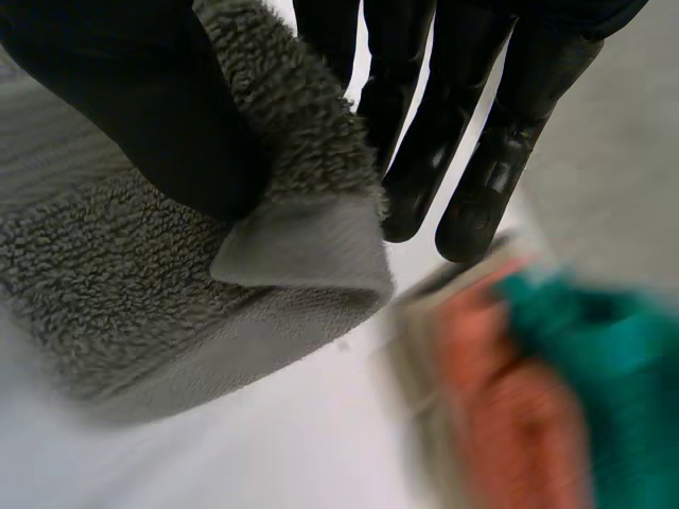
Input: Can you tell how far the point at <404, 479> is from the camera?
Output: Maybe 25.2 cm.
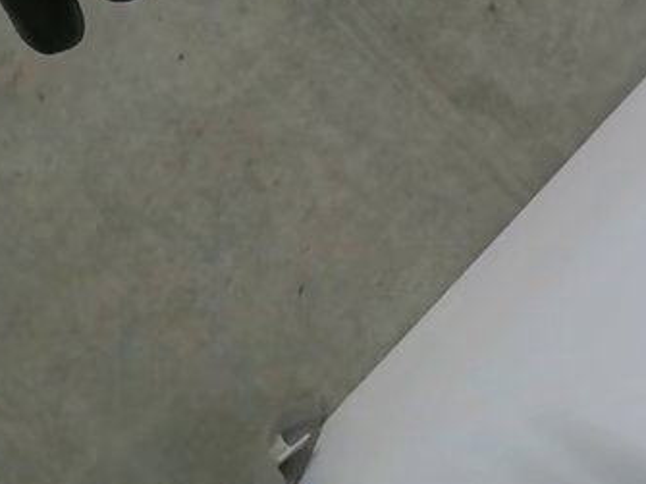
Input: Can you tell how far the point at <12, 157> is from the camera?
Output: Maybe 64.6 cm.
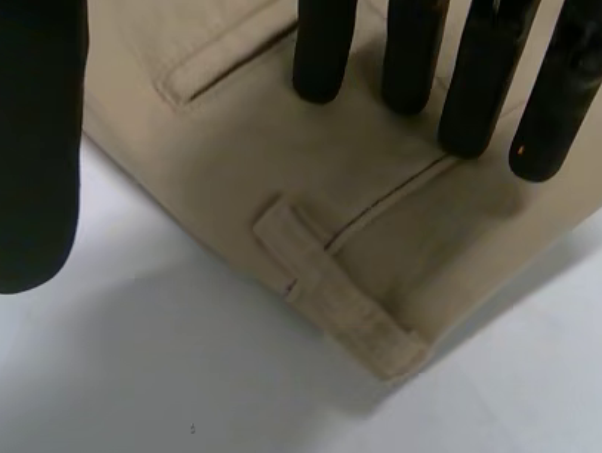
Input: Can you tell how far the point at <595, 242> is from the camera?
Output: Maybe 31.5 cm.
